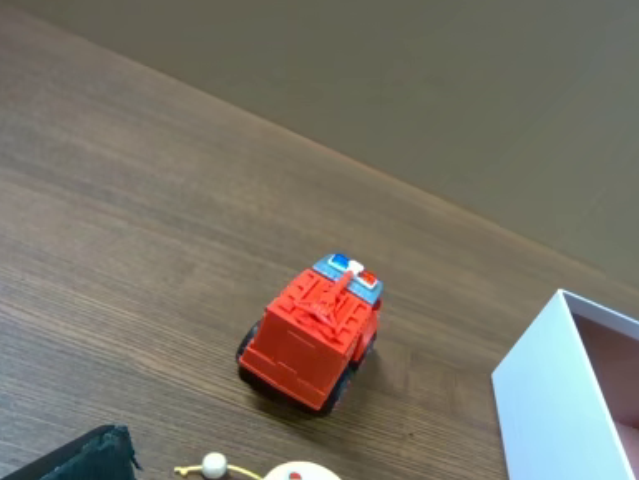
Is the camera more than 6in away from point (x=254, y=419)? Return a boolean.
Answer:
True
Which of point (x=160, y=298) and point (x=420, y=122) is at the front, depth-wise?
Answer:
Point (x=160, y=298)
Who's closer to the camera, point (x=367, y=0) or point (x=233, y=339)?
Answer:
Point (x=233, y=339)
